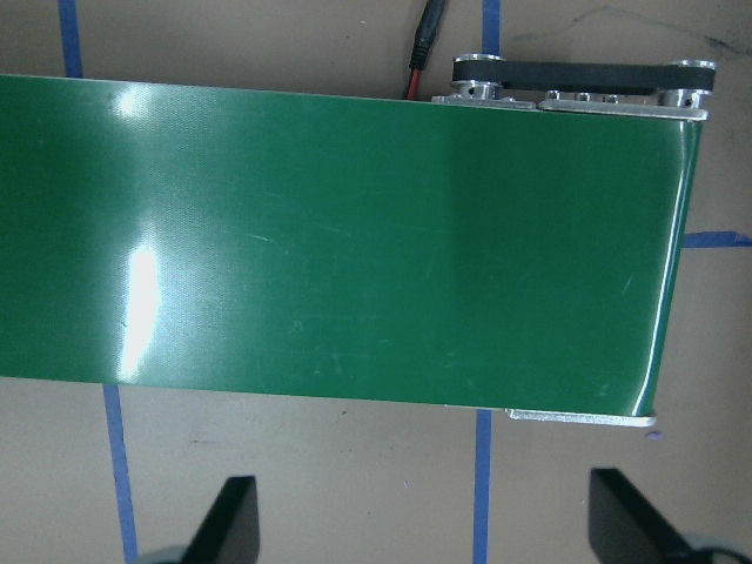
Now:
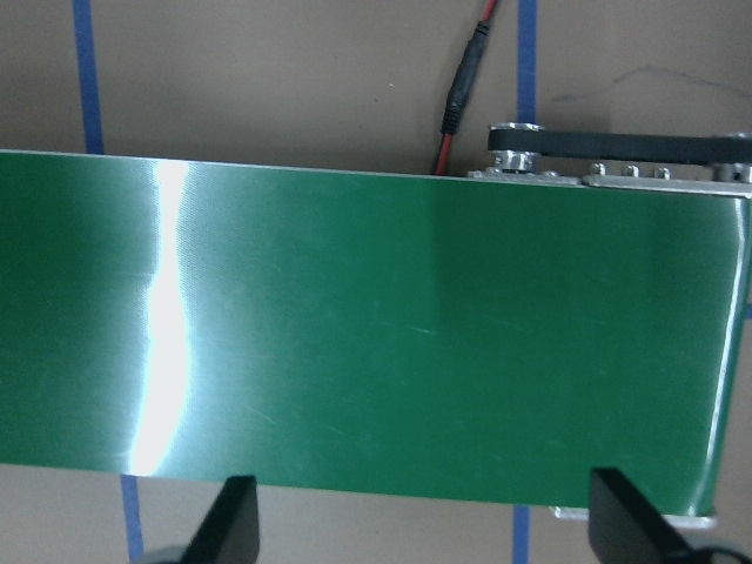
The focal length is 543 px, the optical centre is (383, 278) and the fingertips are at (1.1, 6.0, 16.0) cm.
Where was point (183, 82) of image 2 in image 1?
[162, 16]
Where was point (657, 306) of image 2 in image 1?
[605, 221]
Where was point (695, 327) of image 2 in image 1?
[639, 242]
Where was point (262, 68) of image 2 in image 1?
[238, 4]
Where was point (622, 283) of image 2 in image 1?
[573, 201]
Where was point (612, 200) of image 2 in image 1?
[565, 122]
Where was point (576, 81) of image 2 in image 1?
[538, 20]
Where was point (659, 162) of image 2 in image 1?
[610, 89]
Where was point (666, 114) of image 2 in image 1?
[621, 50]
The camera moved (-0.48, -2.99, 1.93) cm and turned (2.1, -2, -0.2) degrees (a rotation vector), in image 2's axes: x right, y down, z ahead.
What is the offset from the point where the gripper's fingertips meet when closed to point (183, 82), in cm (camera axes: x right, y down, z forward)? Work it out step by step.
Same point in image 1: (162, 16)
Lens distortion: small
With the camera's turn undone = (162, 16) rotated by (-2.1, 2, 0.2) degrees = (188, 43)
Parallax in y = 43 - 82 = -39 px
Pixels from centre = 43 - 278 = -235 px
Depth = (focal length * move down - pixels from centre * move ahead) / parallax = (543 * (-2.99) - (-235) * 1.93) / (-39) = (-1623.57 - (-453.55)) / (-39) = -1170.02 / (-39) = 30.0 cm
Right of the camera = (x - centre x) * depth / focal length = (183 - 383) * 30.0 / 543 = -11.0 cm
Down from the camera = (y - centre y) * depth / focal length = (82 - 278) * 30.0 / 543 = -10.8 cm
Offset = (right, down, depth) - fingertips = (-11.0, -10.8, 30.0) - (1.1, 6.0, 16.0) = (-12.1, -16.8, 14.0) cm
Between the fingers? no
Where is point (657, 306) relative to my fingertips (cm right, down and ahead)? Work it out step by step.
Same point in image 1: (605, 221)
Lens distortion: small
With the camera's turn undone = (605, 221) rotated by (-2.1, 2, 0.2) degrees = (627, 241)
Parallax in y = 241 - 306 = -65 px
Pixels from centre = 241 - 278 = -37 px
Depth = (focal length * move down - pixels from centre * move ahead) / parallax = (543 * (-2.99) - (-37) * 1.93) / (-65) = (-1623.57 - (-71.41)) / (-65) = -1552.16 / (-65) = 23.9 cm
Right of the camera = (x - centre x) * depth / focal length = (657 - 383) * 23.9 / 543 = 12.1 cm
Down from the camera = (y - centre y) * depth / focal length = (306 - 278) * 23.9 / 543 = 1.2 cm
Offset = (right, down, depth) - fingertips = (12.1, 1.2, 23.9) - (1.1, 6.0, 16.0) = (11.0, -4.8, 7.9) cm
Between the fingers? no
